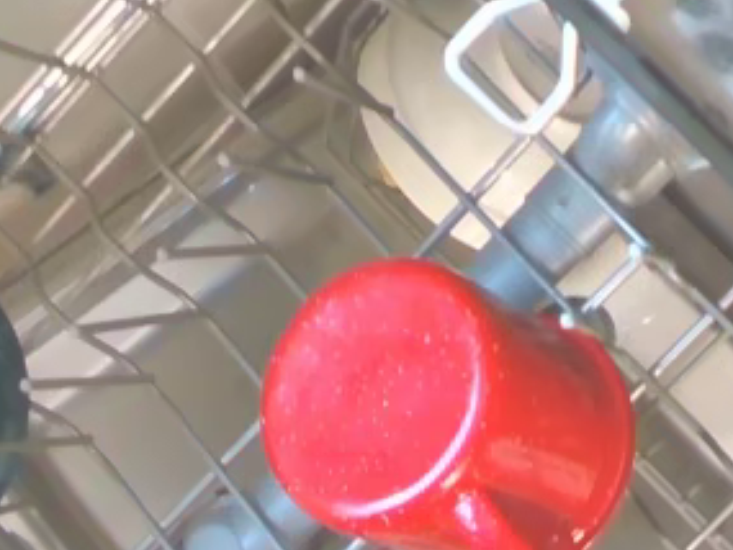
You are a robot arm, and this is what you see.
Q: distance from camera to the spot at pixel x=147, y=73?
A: Approximately 618 mm.
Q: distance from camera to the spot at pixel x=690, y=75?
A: Approximately 296 mm.
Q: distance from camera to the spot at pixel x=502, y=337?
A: Approximately 419 mm.
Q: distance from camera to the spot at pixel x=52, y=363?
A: Approximately 616 mm.
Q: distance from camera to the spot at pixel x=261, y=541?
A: Approximately 532 mm.
